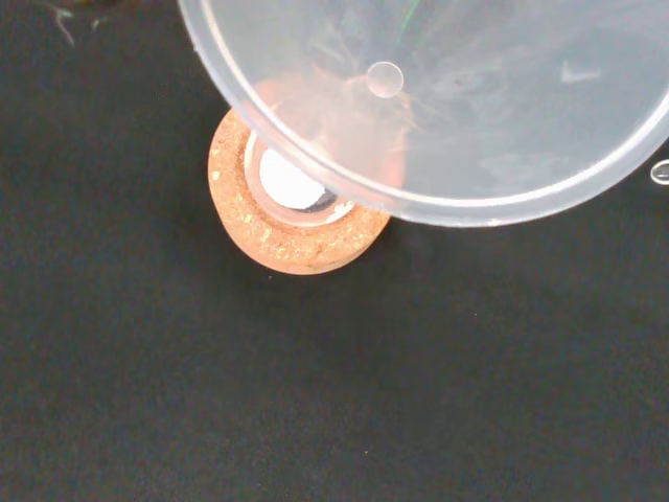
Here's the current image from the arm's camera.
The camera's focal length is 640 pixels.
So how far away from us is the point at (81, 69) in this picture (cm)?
I'd say 28.4 centimeters.
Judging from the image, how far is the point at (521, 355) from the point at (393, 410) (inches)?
I get 2.4 inches.
